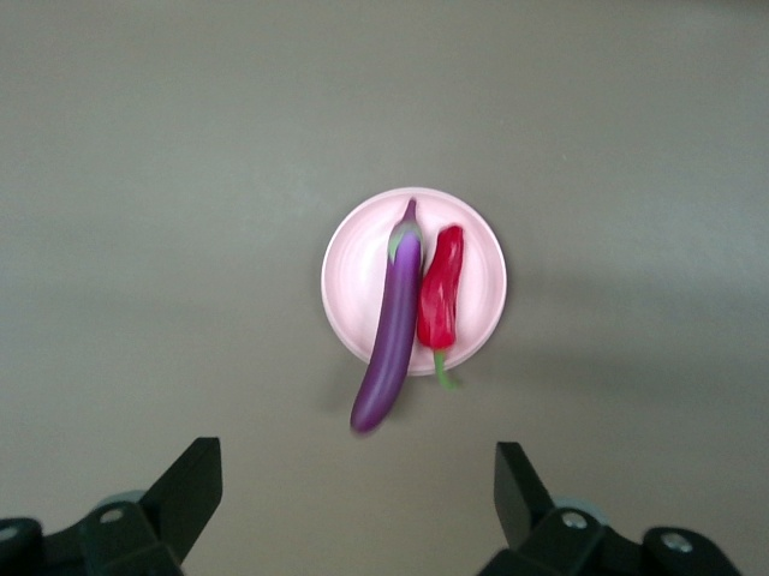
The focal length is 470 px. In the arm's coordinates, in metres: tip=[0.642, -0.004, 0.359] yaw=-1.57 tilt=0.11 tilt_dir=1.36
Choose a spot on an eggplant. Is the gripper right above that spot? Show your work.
Eggplant: pixel (394, 324)
Going straight down, the gripper lands at: (412, 333)
Gap right in the image ≈ -0.017 m
Gap up in the image ≈ 0.010 m
Image right, in the arm's axes = (cos(yaw), sin(yaw)) = (cos(-1.57), sin(-1.57)) = (0.001, -1.000)
Image up, in the arm's axes = (-sin(yaw), cos(yaw)) = (1.000, 0.001)
Move = gap right · image right + gap up · image up = -0.017 · (0.001, -1.000) + 0.010 · (1.000, 0.001) = (0.010, 0.017) m
Goal = tip + move = (0.642, -0.004) + (0.010, 0.017) = (0.652, 0.013) m
Length of the move = √(0.010² + 0.017²) = 0.01972 m
Lined up (within 0.02 m)? 0.01972 < 0.02, so yes
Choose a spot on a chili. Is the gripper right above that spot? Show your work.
Chili: pixel (440, 294)
Going straight down, the gripper lands at: (412, 333)
Gap right in the image ≈ 0.029 m
Gap up in the image ≈ 0.039 m
Image right, in the arm's axes = (cos(yaw), sin(yaw)) = (cos(-1.57), sin(-1.57)) = (0.001, -1.000)
Image up, in the arm's axes = (-sin(yaw), cos(yaw)) = (1.000, 0.001)
Move = gap right · image right + gap up · image up = 0.029 · (0.001, -1.000) + 0.039 · (1.000, 0.001) = (0.039, -0.029) m
Goal = tip + move = (0.642, -0.004) + (0.039, -0.029) = (0.681, -0.033) m
Length of the move = √(0.039² + (-0.029)²) = 0.049 m
Lined up (within 0.02 m)? 0.049 ≥ 0.02, so no
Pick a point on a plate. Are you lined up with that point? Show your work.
Plate: pixel (356, 270)
Going straight down, the gripper lands at: (412, 333)
Gap right in the image ≈ -0.063 m
Gap up in the image ≈ 0.065 m
Image right, in the arm's axes = (cos(yaw), sin(yaw)) = (cos(-1.57), sin(-1.57)) = (0.001, -1.000)
Image up, in the arm's axes = (-sin(yaw), cos(yaw)) = (1.000, 0.001)
Move = gap right · image right + gap up · image up = -0.063 · (0.001, -1.000) + 0.065 · (1.000, 0.001) = (0.065, 0.063) m
Goal = tip + move = (0.642, -0.004) + (0.065, 0.063) = (0.707, 0.059) m
Length of the move = √(0.065² + 0.063²) = 0.091 m
Lined up (within 0.02 m)? 0.091 ≥ 0.02, so no
